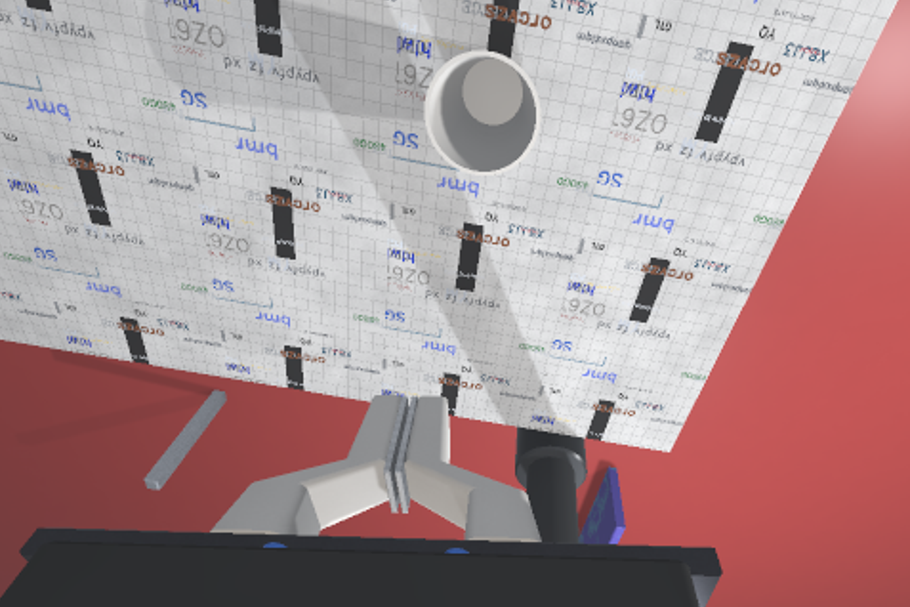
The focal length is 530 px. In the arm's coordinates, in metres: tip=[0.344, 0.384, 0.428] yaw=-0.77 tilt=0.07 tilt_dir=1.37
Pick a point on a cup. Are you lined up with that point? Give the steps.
Cup: at (481, 113)
Spot straight below the gripper: (500, 119)
Offset right in the picture ~ -0.016 m
Offset up in the picture ~ 0.004 m
Picture right, in the arm's axes = (cos(yaw), sin(yaw)) = (cos(-0.77), sin(-0.77)) = (0.718, -0.696)
Picture up, in the arm's axes = (-sin(yaw), cos(yaw)) = (0.696, 0.718)
Move = offset right * picture right + offset up * picture up = -0.016 * (0.718, -0.696) + 0.004 * (0.696, 0.718) = (-0.009, 0.014) m
Target = tip + move = (0.344, 0.384) + (-0.009, 0.014) = (0.335, 0.398) m
Distance to move = sqrt((-0.009)**2 + 0.014**2) = 0.017 m
Lined up (within 0.02 m)? 0.017 < 0.02, so yes
